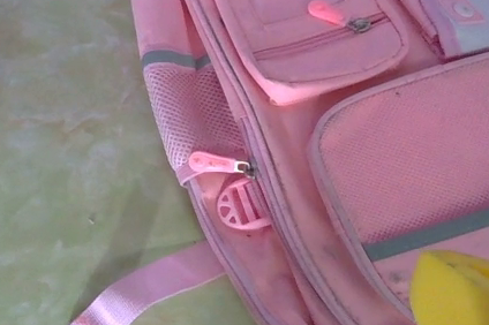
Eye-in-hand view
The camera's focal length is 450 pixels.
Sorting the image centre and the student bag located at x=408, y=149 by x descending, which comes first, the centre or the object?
the object
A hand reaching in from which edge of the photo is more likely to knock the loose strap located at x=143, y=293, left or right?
left
